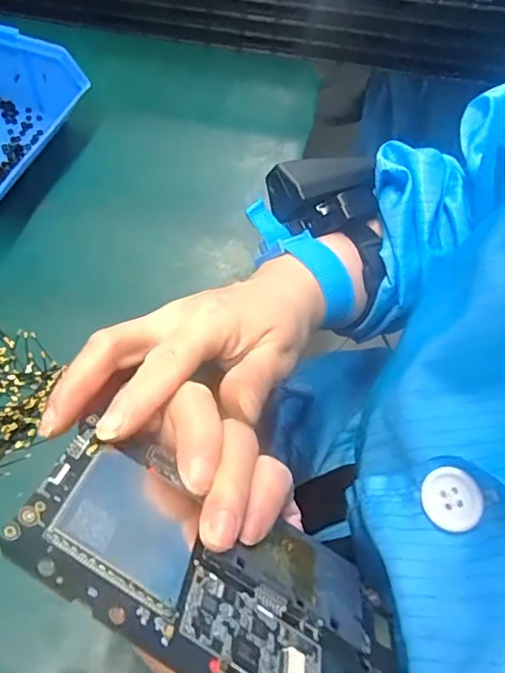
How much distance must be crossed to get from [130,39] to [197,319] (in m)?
0.354

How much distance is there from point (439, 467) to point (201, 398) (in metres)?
0.087

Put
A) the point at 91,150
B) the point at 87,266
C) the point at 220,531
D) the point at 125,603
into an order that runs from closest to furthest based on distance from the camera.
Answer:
1. the point at 125,603
2. the point at 220,531
3. the point at 87,266
4. the point at 91,150

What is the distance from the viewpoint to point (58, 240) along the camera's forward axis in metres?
0.358

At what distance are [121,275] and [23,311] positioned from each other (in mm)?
65

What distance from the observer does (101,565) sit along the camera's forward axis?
0.159 metres

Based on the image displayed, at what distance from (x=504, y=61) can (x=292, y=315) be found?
33.5 centimetres

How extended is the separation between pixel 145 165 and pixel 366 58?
0.211 meters

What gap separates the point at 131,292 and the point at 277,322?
0.131m

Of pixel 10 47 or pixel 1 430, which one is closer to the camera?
pixel 1 430

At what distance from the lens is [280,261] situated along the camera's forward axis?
0.299m

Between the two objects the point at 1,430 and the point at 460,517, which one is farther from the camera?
the point at 1,430

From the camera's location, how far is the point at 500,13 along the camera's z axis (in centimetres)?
40.2

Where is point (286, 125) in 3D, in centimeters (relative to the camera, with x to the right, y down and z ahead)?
(2.6, -17.0, 42.0)

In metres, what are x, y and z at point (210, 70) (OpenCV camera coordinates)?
(-0.037, -0.236, 0.450)

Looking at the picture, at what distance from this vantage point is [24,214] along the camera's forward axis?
360 mm

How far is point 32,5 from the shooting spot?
44.7 centimetres

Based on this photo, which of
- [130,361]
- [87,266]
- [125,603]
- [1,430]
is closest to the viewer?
[125,603]

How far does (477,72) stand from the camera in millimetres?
449

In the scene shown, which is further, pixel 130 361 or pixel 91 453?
pixel 130 361

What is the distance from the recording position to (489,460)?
0.668 feet

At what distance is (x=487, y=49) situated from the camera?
42.9 cm

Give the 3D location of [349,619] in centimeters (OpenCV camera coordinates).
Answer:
(3.0, 8.9, 19.6)
